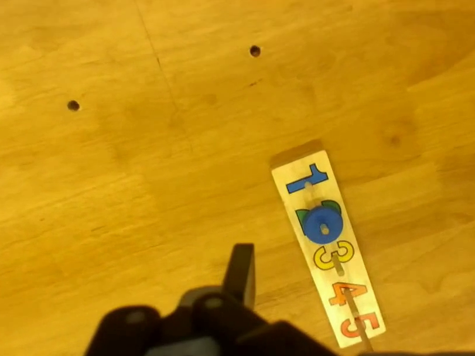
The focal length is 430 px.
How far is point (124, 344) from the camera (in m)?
0.10
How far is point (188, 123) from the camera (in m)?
0.38
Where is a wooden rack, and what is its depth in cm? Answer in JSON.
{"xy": [328, 246], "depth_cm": 42.8}
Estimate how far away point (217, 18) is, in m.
0.35
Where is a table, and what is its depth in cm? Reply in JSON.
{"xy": [61, 210], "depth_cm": 39.3}
